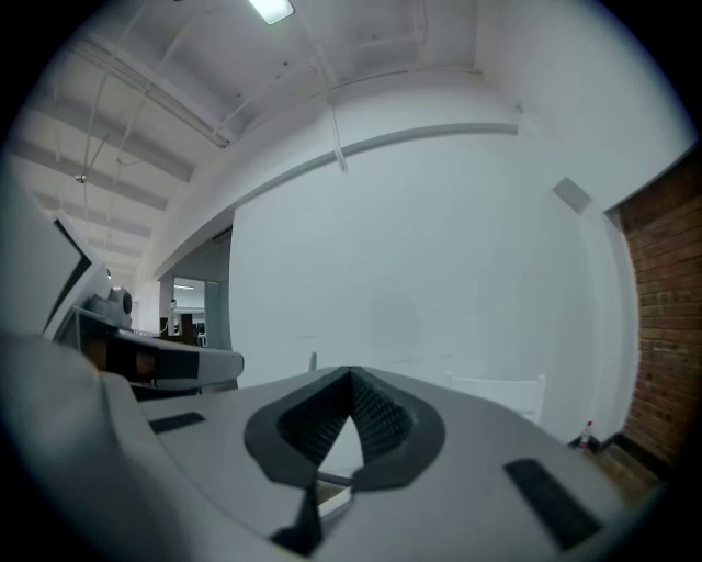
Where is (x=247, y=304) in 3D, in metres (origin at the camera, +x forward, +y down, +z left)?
(1.021, 0.164, 0.714)

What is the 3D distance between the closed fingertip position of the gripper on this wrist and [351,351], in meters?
0.715

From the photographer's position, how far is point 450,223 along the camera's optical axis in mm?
684

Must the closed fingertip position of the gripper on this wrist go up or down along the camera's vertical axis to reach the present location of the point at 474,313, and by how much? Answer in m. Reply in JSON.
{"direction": "down", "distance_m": 0.087}

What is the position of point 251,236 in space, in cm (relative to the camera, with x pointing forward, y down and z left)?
(109.3, -32.7, 73.6)

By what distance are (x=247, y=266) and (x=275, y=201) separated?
506mm

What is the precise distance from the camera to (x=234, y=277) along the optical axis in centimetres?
110.6

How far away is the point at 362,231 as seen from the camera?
0.818 meters

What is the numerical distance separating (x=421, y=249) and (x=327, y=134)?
102.4cm

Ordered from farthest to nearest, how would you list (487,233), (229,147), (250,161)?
(229,147), (250,161), (487,233)

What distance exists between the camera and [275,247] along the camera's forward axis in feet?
3.253

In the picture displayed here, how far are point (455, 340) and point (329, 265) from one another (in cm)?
69.6

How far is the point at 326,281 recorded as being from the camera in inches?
33.41

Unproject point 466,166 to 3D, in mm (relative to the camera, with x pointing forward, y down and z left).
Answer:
(678, -617, -620)

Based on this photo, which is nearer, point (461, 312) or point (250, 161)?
point (461, 312)

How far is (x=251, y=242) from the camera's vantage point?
1084mm

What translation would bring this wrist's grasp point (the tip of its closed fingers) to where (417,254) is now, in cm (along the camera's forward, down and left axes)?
(61.3, -17.5, -30.7)

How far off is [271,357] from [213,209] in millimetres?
1544

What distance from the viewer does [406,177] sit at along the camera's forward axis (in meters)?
0.779

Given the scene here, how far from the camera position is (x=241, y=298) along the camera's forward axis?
1.048 meters

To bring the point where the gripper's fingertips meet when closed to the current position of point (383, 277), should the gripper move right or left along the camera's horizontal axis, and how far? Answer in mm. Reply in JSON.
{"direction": "right", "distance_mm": 155}

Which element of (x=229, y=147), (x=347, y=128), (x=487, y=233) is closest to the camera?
(x=487, y=233)

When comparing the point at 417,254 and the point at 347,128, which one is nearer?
the point at 417,254

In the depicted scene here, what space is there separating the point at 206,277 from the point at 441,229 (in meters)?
4.906

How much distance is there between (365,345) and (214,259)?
4.617 m

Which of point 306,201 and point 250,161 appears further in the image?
point 250,161

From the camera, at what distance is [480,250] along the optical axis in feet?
2.054
